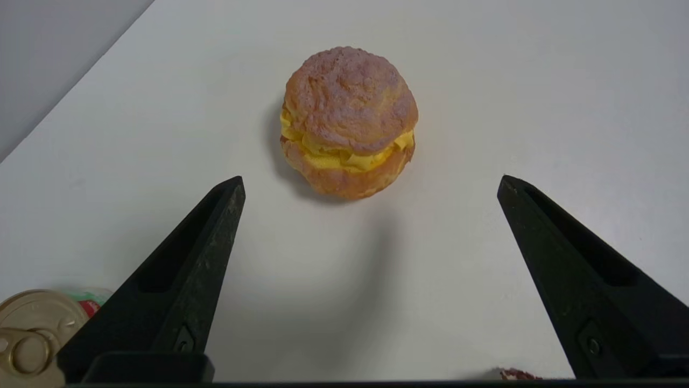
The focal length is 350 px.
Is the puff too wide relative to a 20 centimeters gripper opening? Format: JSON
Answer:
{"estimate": false}
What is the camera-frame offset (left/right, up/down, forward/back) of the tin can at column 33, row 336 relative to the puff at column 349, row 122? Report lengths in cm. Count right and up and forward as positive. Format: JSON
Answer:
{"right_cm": -16.8, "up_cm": -11.0, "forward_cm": 2.2}
